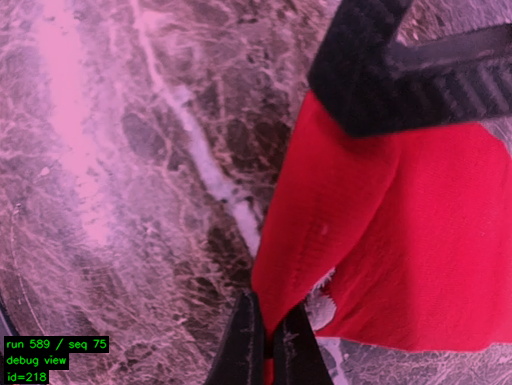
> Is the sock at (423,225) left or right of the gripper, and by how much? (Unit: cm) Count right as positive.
5.0
